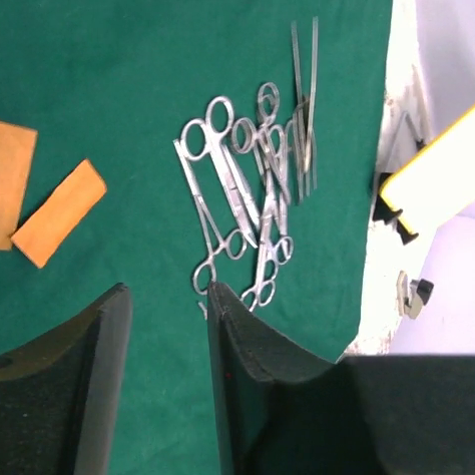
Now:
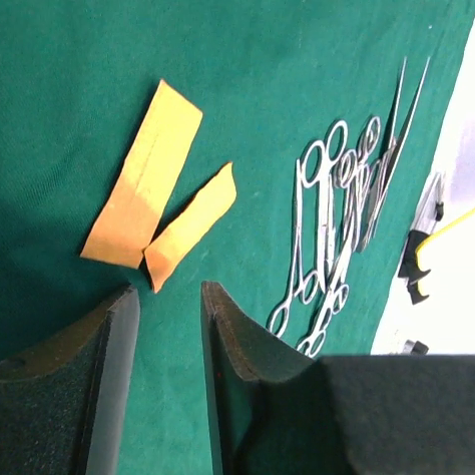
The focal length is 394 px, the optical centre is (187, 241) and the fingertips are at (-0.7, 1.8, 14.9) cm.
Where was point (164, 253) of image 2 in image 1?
[38, 237]
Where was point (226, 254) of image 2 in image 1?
[115, 230]
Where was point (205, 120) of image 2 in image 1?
[43, 135]
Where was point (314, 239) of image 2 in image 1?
[225, 202]
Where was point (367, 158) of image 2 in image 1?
[273, 121]
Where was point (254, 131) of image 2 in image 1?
[106, 130]
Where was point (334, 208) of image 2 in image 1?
[240, 172]
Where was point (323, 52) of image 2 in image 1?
[168, 48]
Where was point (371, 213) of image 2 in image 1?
[299, 168]
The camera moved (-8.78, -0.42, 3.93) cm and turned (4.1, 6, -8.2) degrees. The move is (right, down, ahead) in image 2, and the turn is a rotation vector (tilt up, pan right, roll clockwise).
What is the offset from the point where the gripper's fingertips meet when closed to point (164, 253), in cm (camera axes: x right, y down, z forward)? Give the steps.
Match in image 1: (38, 237)
Lens distortion: small
With the camera's turn undone = (38, 237) rotated by (-4.1, -6, 8.2) degrees = (-11, 240)
Disparity in x = -11 - 164 = -175 px
Pixels from centre = -11 - 187 = -198 px
Depth = (focal length · move right - pixels from centre · move ahead) / disparity = (394 · (-8.78) - (-198) · 3.93) / (-175) = (-3459.32 - (-778.14)) / (-175) = -2681.18 / (-175) = 15.3 cm
Right of the camera = (x - centre x) · depth / focal length = (164 - 187) · 15.3 / 394 = -0.9 cm
Down from the camera = (y - centre y) · depth / focal length = (253 - 241) · 15.3 / 394 = 0.5 cm
From the fingertips = (right, down, depth) - fingertips = (-0.9, 0.5, 15.3) - (-0.7, 1.8, 14.9) = (-0.2, -1.3, 0.4) cm
Between the fingers? maybe
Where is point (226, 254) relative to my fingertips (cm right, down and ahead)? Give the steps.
Match in image 1: (115, 230)
Lens distortion: small
With the camera's turn undone = (115, 230) rotated by (-4.1, -6, 8.2) degrees = (72, 245)
Disparity in x = 72 - 226 = -154 px
Pixels from centre = 72 - 187 = -115 px
Depth = (focal length · move right - pixels from centre · move ahead) / disparity = (394 · (-8.78) - (-115) · 3.93) / (-154) = (-3459.32 - (-451.95)) / (-154) = -3007.37 / (-154) = 19.5 cm
Right of the camera = (x - centre x) · depth / focal length = (226 - 187) · 19.5 / 394 = 1.9 cm
Down from the camera = (y - centre y) · depth / focal length = (254 - 241) · 19.5 / 394 = 0.6 cm
From the fingertips = (right, down, depth) - fingertips = (1.9, 0.6, 19.5) - (-0.7, 1.8, 14.9) = (2.6, -1.2, 4.6) cm
Between the fingers? no
